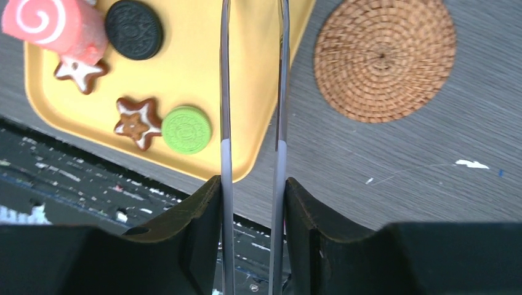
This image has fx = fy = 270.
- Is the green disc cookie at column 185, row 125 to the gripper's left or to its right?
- left
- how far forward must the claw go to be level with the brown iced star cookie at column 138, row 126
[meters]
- approx. 0.088 m
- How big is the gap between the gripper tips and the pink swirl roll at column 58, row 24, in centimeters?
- approx. 18.1 cm
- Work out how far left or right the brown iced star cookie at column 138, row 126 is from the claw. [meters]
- 0.104 m to the left
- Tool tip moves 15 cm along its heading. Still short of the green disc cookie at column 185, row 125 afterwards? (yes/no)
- no
